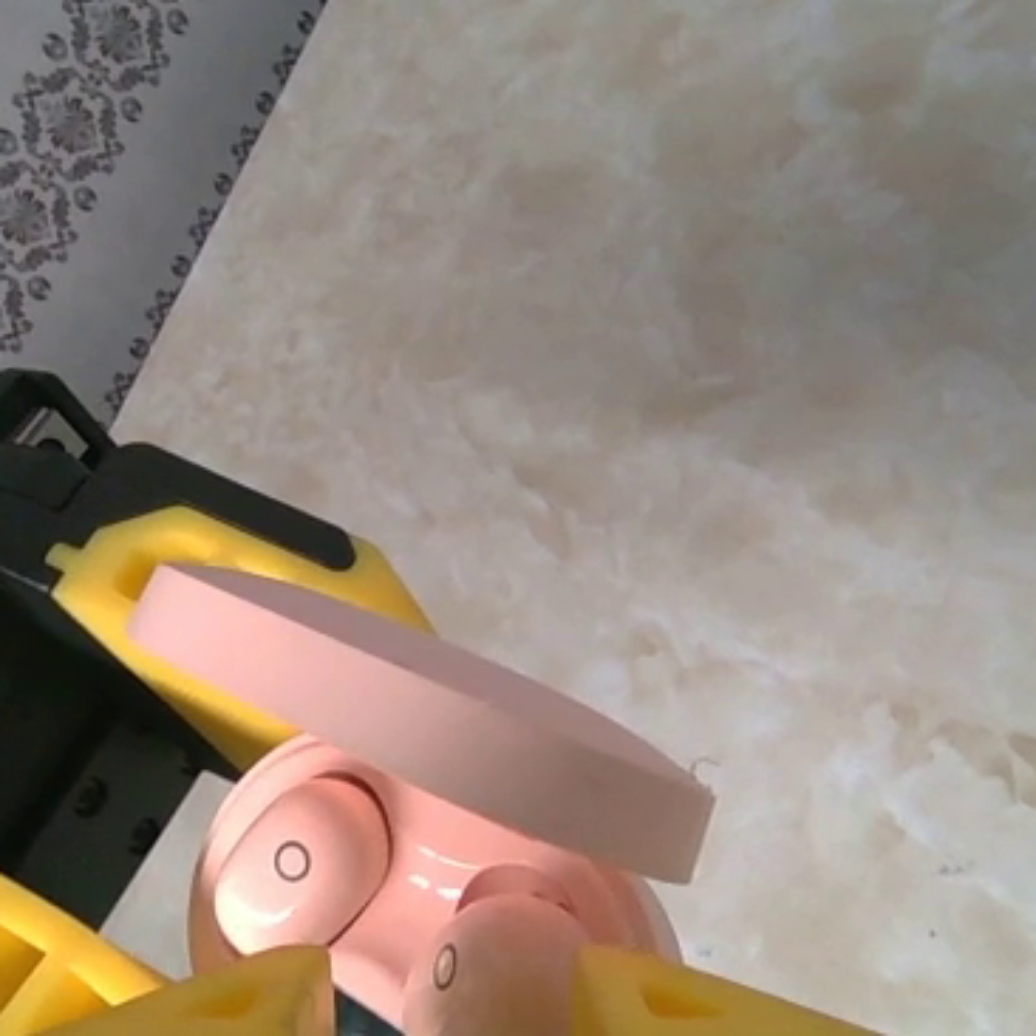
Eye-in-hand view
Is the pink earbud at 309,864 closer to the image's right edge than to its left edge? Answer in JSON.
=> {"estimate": "no"}
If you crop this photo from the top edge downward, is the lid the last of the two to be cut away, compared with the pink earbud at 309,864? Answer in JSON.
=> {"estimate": "no"}
